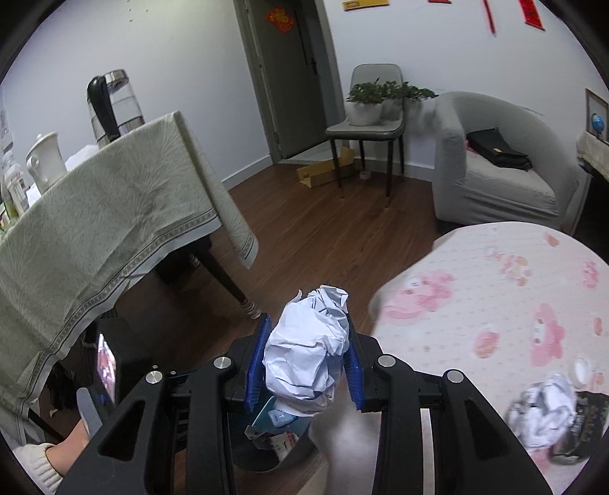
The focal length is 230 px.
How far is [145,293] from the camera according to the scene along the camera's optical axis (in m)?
1.072

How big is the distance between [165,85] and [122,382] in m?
1.887

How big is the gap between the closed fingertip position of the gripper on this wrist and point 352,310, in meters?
0.705

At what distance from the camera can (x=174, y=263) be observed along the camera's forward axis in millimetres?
1073

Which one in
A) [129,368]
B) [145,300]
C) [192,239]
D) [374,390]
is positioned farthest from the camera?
[145,300]

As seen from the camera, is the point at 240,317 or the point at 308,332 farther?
the point at 240,317

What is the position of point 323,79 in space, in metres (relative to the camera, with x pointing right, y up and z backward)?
(0.234, 2.120, -2.204)

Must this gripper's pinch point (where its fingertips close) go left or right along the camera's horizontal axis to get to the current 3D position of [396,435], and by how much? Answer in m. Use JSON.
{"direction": "right", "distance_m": 0.023}

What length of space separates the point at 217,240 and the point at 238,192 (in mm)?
662

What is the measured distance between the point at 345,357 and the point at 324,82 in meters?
3.026

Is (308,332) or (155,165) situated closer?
(308,332)

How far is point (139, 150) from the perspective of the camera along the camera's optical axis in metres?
0.336

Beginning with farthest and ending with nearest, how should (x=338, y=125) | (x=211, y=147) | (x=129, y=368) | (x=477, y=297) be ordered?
(x=211, y=147)
(x=338, y=125)
(x=477, y=297)
(x=129, y=368)

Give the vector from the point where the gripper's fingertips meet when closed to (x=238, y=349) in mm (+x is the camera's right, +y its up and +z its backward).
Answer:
(-28, -2, 40)

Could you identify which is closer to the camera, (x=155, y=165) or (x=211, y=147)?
(x=155, y=165)

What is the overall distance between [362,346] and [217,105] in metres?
2.068

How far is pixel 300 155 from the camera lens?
2292 mm

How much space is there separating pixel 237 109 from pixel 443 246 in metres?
2.082

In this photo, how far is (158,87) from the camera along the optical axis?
109.0 cm

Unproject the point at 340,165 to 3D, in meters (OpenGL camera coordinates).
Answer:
(0.267, 0.656, -1.583)

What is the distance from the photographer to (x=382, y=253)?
980mm

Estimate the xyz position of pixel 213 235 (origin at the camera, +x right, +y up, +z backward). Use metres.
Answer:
(-0.560, 0.131, -1.372)

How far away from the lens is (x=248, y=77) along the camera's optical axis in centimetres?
161.4

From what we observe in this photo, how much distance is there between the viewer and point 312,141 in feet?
8.114

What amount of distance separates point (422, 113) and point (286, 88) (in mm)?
1441

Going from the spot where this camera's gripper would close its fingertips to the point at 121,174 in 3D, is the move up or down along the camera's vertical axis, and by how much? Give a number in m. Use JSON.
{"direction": "up", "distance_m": 0.193}

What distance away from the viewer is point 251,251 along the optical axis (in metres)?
0.590
